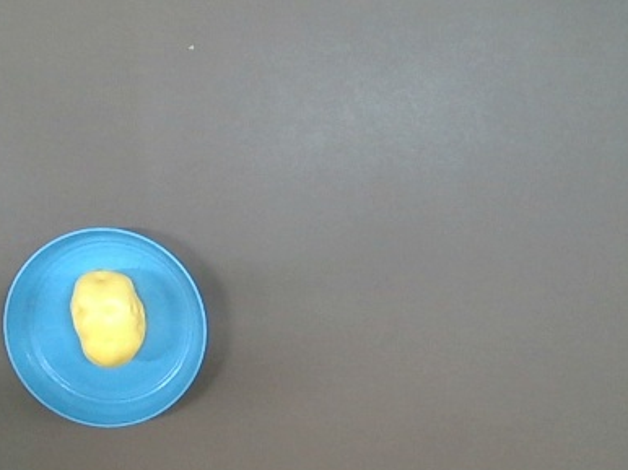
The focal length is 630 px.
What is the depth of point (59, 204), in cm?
61.7
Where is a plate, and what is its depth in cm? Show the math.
Position in the image: (82, 391)
Edges: (4, 327), (205, 327)
Size in the image = 205 − 4 = 201 px
Real size ≈ 19.5 cm
Depth = focal length × real size ÷ size in the image = 630 × 19.5 ÷ 201 = 61.1 cm
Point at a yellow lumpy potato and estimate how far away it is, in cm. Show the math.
Position in the image: (108, 309)
Edges: (94, 272), (124, 363)
Size in the image = √((124 − 94)² + (363 − 272)²) = 96 px
Real size ≈ 9.1 cm
Depth = focal length × real size ÷ size in the image = 630 × 9.1 ÷ 96 = 59.7 cm
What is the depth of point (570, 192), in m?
0.611
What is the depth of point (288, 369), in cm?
63.7
